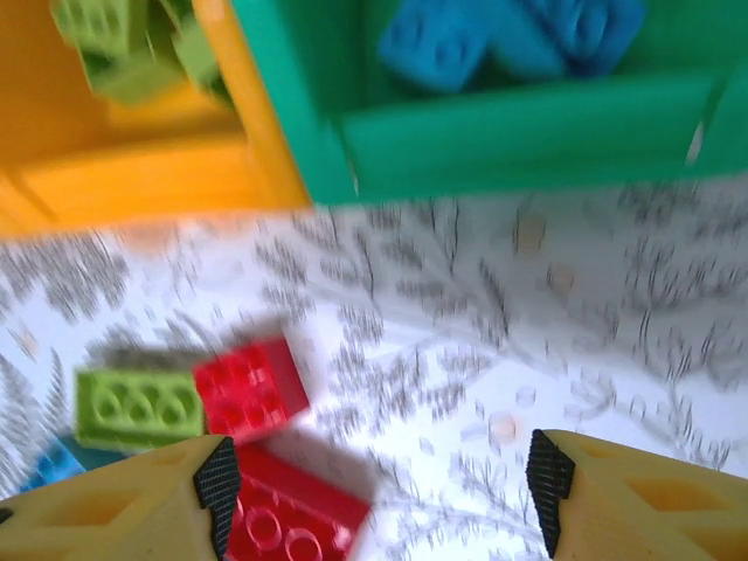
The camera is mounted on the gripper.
Question: Which horizontal and vertical shift centers the end effector on the green bin at column 514, row 140 in m? Count left and down as positive.
Answer: -0.036, -0.054

Question: Measured only along the gripper's pointing direction, how far away from the fingertips is the lime lego at column 138, row 409 in m?
Answer: 0.081

Question: How far ahead of the fingertips is the green bin at column 514, row 140, measured along the gripper's pointing direction in m?
Answer: 0.055

